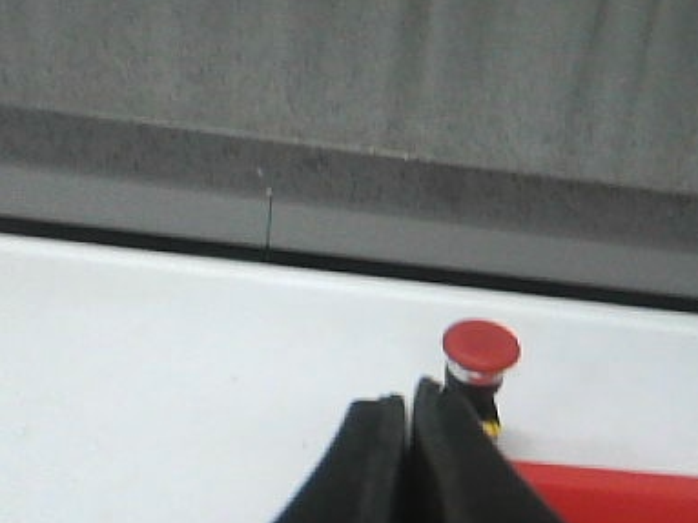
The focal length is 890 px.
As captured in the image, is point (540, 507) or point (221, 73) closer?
point (540, 507)

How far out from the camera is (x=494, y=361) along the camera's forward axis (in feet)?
1.39

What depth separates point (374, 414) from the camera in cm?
11.4

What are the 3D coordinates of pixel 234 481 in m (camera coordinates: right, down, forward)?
(-0.056, 0.108, 0.444)

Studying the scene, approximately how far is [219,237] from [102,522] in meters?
0.23

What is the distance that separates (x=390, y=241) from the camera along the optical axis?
1.965 feet

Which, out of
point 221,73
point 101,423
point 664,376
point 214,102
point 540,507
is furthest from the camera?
point 221,73

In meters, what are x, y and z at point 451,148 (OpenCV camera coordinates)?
(0.065, -0.072, 0.568)

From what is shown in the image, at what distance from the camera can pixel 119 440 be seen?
18.20 inches

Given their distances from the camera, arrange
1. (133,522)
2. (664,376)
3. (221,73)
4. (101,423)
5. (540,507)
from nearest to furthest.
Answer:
1. (540,507)
2. (133,522)
3. (101,423)
4. (664,376)
5. (221,73)

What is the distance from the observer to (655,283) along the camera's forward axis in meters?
0.61

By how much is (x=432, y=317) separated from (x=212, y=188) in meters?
0.16

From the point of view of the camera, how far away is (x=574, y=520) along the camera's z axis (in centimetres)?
42.5

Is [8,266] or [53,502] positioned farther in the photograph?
[8,266]

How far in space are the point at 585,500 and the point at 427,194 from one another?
223mm

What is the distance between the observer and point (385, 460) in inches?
3.99

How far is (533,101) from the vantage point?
65.2cm

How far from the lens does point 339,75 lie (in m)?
0.65

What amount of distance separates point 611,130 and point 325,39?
9.41 inches

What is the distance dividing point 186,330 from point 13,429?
4.47 inches

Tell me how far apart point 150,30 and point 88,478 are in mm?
370

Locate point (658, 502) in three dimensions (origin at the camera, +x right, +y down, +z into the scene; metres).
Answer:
(0.148, 0.115, 0.422)

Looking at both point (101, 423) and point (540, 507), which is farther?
point (101, 423)
